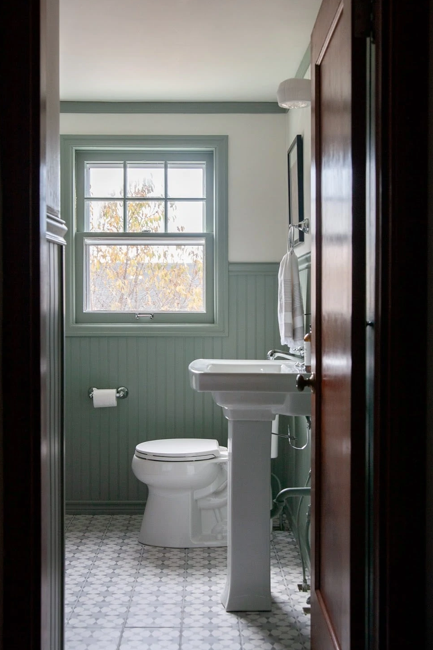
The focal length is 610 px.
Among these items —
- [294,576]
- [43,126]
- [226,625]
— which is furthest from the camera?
[294,576]

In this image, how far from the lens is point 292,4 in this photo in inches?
95.5

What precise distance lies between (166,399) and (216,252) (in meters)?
0.92

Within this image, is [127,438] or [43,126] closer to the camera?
[43,126]

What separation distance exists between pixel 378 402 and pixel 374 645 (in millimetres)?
528

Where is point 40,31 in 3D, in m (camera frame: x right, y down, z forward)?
(-0.38, -0.64, 1.31)

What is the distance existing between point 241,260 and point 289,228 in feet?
1.17

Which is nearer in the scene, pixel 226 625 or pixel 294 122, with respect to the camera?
pixel 226 625

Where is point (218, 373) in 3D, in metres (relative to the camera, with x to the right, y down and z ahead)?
(0.01, 0.18, 2.23)

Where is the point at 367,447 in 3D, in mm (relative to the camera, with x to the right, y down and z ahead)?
(360, 292, 1457)

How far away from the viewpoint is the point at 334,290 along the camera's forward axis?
157 cm

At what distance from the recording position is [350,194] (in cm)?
136

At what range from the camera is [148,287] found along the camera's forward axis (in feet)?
12.0

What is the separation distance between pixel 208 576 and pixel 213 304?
1554 millimetres

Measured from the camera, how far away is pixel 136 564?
113 inches

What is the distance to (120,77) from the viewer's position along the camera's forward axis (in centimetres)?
319

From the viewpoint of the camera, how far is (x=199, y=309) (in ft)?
12.1

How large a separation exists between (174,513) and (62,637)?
1.44 m

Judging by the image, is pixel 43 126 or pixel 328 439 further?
pixel 328 439

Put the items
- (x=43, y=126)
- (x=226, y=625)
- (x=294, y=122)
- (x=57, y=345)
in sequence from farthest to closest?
(x=294, y=122)
(x=226, y=625)
(x=57, y=345)
(x=43, y=126)

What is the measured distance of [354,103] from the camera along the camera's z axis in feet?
4.40

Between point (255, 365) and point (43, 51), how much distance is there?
1911mm

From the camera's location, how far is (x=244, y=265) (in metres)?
3.58
